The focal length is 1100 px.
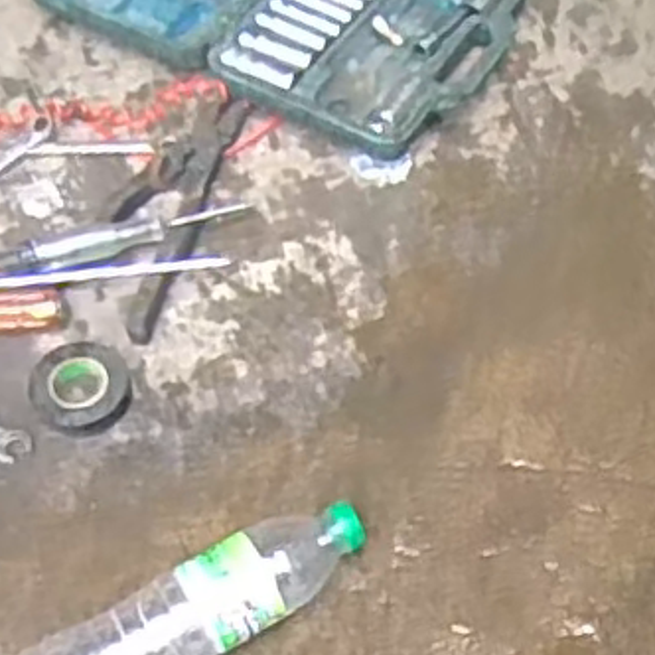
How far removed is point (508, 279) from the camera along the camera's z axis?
0.813 metres

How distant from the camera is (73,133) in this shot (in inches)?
35.20

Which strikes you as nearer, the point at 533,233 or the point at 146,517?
the point at 146,517

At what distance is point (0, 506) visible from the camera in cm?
73.6

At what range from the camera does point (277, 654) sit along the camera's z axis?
2.232ft

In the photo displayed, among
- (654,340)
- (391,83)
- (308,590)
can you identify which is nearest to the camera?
(308,590)

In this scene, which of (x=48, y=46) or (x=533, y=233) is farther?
(x=48, y=46)

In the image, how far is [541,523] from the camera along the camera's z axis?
2.353ft

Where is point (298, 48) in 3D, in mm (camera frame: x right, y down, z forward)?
(-21, -217, 880)

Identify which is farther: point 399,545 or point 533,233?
point 533,233

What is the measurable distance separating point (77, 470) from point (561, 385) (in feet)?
1.094

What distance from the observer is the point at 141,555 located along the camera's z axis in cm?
72.0

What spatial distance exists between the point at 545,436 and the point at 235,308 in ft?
0.791

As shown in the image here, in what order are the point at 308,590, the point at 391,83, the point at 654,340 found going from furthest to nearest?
the point at 391,83 → the point at 654,340 → the point at 308,590

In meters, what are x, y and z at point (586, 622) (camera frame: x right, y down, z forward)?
(0.165, 0.188, 0.681)

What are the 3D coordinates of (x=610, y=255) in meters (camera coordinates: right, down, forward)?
(0.215, -0.055, 0.824)

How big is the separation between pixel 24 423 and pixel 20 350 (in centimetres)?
5.9

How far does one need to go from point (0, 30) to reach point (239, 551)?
52.8 cm

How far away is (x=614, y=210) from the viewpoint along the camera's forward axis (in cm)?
84.4

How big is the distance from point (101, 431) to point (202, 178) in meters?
0.216

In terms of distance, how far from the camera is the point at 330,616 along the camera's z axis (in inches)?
27.13

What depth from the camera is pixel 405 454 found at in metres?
0.746

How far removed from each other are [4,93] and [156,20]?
135 millimetres
